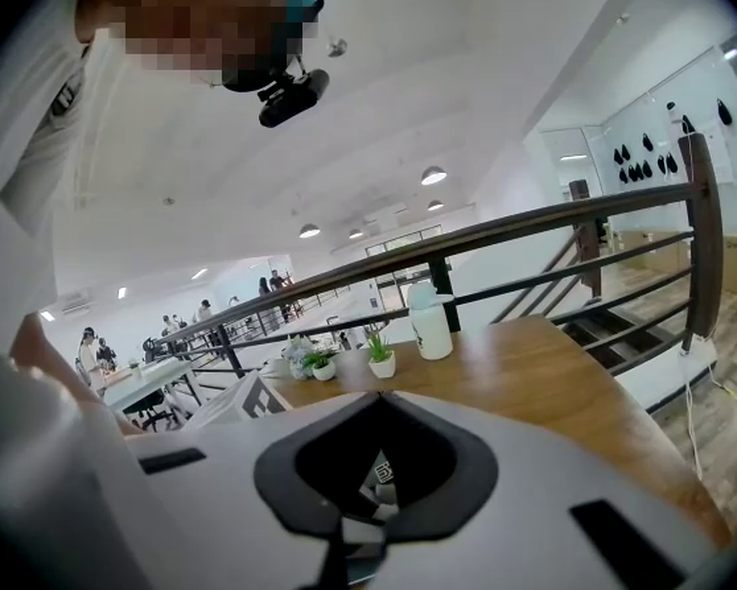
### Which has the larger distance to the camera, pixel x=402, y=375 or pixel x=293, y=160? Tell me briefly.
Pixel x=293, y=160.

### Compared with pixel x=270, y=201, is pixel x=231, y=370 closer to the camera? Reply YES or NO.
YES.

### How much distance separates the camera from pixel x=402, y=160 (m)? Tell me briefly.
It's about 3.83m away.

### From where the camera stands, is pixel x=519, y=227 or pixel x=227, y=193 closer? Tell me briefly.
Pixel x=519, y=227 is nearer the lens.

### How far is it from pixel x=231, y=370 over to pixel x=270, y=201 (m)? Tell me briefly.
4.40m or so.

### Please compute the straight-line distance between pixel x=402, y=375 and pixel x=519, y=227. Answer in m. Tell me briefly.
About 0.57m.

